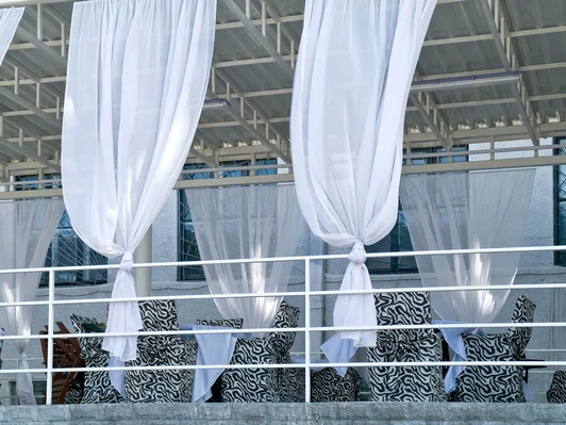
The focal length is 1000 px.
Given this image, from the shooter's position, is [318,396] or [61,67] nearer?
[318,396]

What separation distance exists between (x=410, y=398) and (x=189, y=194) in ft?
19.7

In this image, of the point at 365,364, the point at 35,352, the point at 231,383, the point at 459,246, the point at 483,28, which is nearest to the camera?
the point at 365,364

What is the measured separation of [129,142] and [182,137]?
0.34 m

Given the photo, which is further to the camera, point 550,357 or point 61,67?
point 550,357

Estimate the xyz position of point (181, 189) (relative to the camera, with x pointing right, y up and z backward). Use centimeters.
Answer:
(-121, 28, -1199)

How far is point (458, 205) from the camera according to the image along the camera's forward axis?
33.6 ft

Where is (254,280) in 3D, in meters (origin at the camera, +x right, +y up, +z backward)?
(-0.29, -0.71, -10.50)

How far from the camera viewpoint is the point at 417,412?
16.3 ft

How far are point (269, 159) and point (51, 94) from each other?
3488mm

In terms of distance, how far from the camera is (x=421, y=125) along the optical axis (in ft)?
36.0

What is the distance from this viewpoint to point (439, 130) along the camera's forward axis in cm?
1083

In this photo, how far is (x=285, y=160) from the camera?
11.4 m

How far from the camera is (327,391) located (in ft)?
23.0

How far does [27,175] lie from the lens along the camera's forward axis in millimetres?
13193

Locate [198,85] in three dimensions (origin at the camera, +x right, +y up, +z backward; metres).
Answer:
(-0.51, 0.76, -6.01)

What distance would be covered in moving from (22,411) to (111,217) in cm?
122

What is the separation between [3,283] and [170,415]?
625cm

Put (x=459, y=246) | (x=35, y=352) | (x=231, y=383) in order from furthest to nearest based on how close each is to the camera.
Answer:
(x=35, y=352)
(x=459, y=246)
(x=231, y=383)

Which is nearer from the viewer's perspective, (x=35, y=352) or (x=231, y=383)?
(x=231, y=383)

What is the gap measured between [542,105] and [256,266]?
3.33 meters

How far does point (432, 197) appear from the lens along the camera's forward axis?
10.4m

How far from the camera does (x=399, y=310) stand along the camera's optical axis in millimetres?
5865
